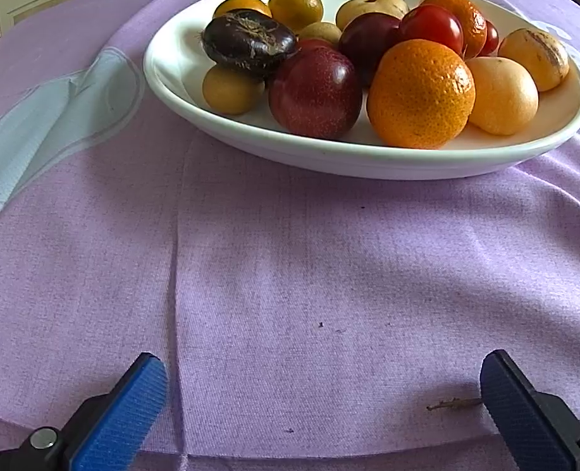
Operator: Along the viewing direction, how far away is the point at (438, 43)?
Robot: approx. 14.0 cm
Operator: Find the depth of the tablecloth at (259, 272).
Robot: approx. 14.0 cm
Operator: Need the farther of the point at (545, 64) and the point at (166, 383) from the camera.
Robot: the point at (545, 64)
Operator: Which is the more distant of the point at (71, 36) and the point at (350, 432)?
Robot: the point at (71, 36)
Operator: I want to know how far the point at (522, 176) is from the camera.
Robot: approx. 15.5 cm
